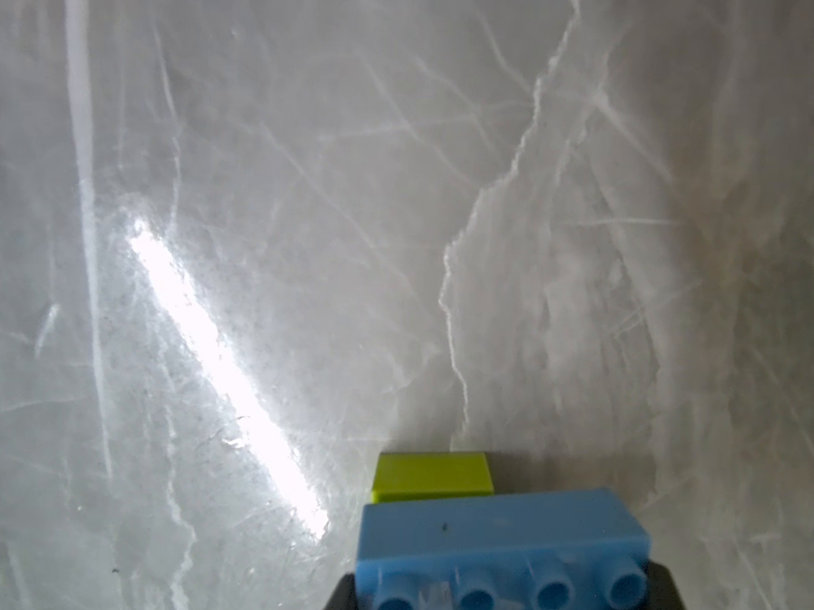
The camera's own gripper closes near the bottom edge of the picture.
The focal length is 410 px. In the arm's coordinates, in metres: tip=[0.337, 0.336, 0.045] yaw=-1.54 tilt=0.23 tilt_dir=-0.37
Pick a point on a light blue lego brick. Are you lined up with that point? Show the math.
Light blue lego brick: pixel (502, 586)
Going straight down, the gripper lands at: (455, 599)
Offset right in the picture ≈ 0.009 m
Offset up in the picture ≈ 0.011 m
Picture right, in the arm's axes = (cos(yaw), sin(yaw)) = (cos(-1.54), sin(-1.54)) = (0.031, -1.000)
Picture up, in the arm's axes = (-sin(yaw), cos(yaw)) = (1.000, 0.031)
Move = offset right × picture right + offset up × picture up = 0.009 × (0.031, -1.000) + 0.011 × (1.000, 0.031) = (0.011, -0.009) m
New position = tip + move = (0.337, 0.336) + (0.011, -0.009) = (0.348, 0.327) m
Length of the move = √(0.011² + (-0.009)²) = 0.014 m
Lined up (within 0.02 m)? 0.014 < 0.02, so yes
